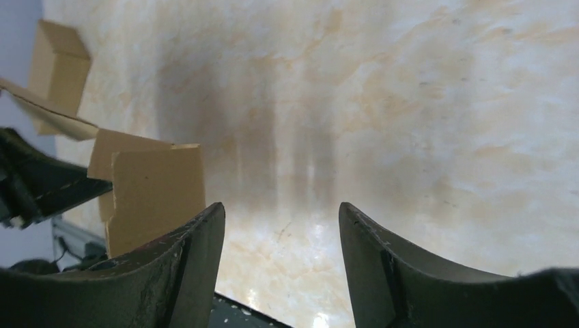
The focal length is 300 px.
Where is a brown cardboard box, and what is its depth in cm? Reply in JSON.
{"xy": [61, 57], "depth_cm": 46.6}
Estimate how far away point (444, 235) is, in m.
0.201
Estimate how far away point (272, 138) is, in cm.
28.1
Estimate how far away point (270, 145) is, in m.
0.284
